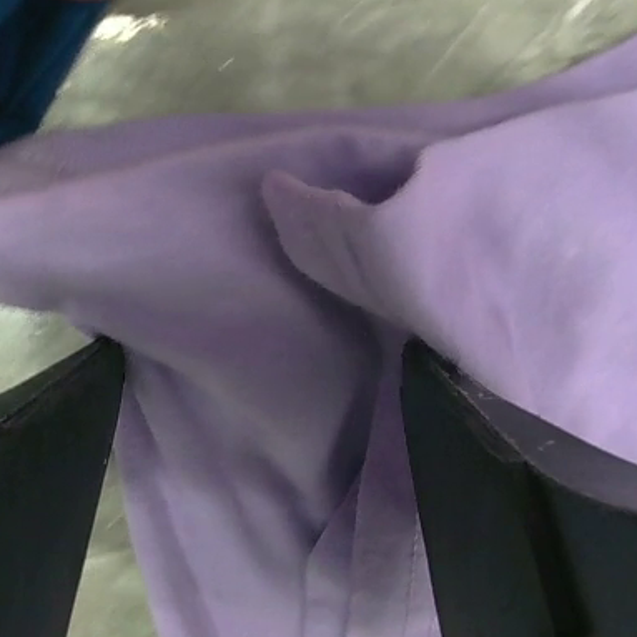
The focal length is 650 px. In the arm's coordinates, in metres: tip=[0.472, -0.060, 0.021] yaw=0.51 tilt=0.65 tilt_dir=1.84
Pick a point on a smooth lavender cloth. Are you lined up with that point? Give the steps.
Smooth lavender cloth: at (596, 232)
Going straight down, the gripper lands at: (259, 354)
Offset right in the picture ≈ 0.078 m
Offset up in the picture ≈ 0.029 m
Picture right, in the arm's axes = (cos(yaw), sin(yaw)) = (cos(0.51), sin(0.51)) = (0.873, 0.488)
Picture up, in the arm's axes = (-sin(yaw), cos(yaw)) = (-0.488, 0.873)
Move = offset right · picture right + offset up · picture up = 0.078 · (0.873, 0.488) + 0.029 · (-0.488, 0.873) = (0.054, 0.063) m
Target = tip + move = (0.472, -0.060) + (0.054, 0.063) = (0.526, 0.003) m
Length of the move = √(0.054² + 0.063²) = 0.083 m
Lined up (within 0.02 m)? 0.083 ≥ 0.02, so no
